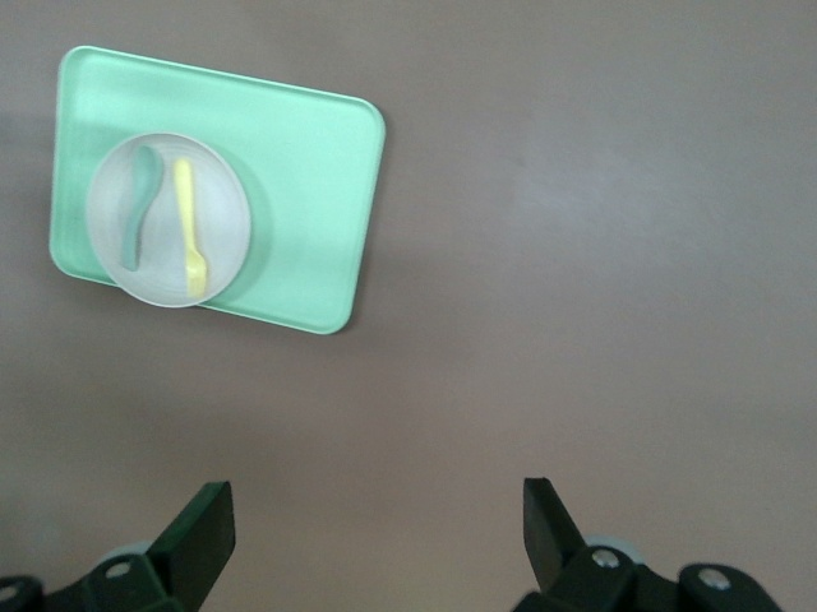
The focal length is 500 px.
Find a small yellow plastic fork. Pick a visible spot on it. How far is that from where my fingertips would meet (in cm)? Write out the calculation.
Where the fingertips would meet: pixel (379, 487), depth ≈ 16.4 cm
Small yellow plastic fork: pixel (183, 168), depth ≈ 56.1 cm
Forward = object depth - fingertip depth = 56.1 - 16.4 = 39.7 cm
Right of the fingertips ≈ -25.0 cm
Down from the fingertips ≈ -21.9 cm
Total distance = √(forward² + right² + down²) = √(39.7² + (-25.0)² + (-21.9)²) = 51.8 cm
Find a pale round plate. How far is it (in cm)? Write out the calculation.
Pixel: (157, 281)
Edges: (167, 134), (167, 306)
Size in pixels = 306 - 134 = 172 px
True size ≈ 19.7 cm
Depth = focal length × true size / size in pixels = 500 × 19.7 / 172 = 57.3 cm
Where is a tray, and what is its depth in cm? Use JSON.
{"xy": [301, 147], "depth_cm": 54.8}
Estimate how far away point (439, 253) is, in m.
0.55
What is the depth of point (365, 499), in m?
0.62
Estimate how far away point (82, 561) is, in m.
0.69
